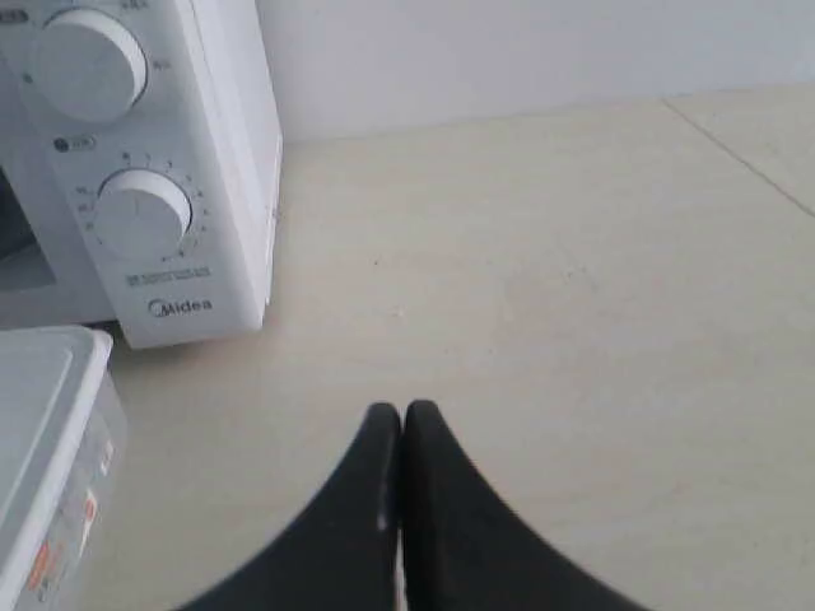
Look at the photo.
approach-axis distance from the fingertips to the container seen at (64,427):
148 millimeters
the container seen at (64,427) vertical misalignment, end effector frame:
down by 93 millimeters
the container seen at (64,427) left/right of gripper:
left
